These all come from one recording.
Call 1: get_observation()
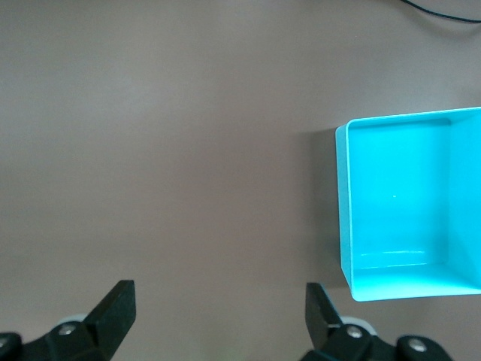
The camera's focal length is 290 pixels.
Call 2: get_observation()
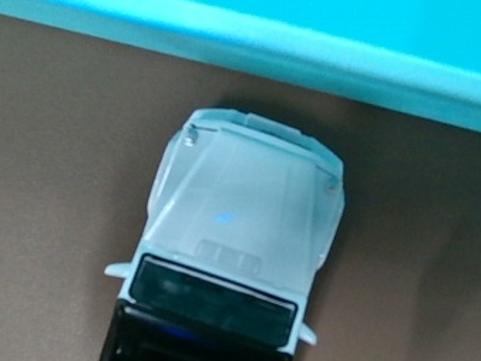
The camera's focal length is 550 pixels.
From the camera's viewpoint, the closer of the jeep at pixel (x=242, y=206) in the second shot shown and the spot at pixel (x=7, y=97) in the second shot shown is the jeep at pixel (x=242, y=206) in the second shot shown.
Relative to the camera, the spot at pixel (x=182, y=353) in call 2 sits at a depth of 5.1 inches.
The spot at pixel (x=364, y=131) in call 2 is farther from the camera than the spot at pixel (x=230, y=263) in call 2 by 1.2 inches.
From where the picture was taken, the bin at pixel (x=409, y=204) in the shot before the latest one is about 23.0 inches away.
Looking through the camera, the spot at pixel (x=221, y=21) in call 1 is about 21.3 inches away.
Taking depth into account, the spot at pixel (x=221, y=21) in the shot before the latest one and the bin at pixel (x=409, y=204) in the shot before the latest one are 20.2 inches apart.
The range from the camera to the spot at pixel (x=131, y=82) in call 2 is 6.6 inches.
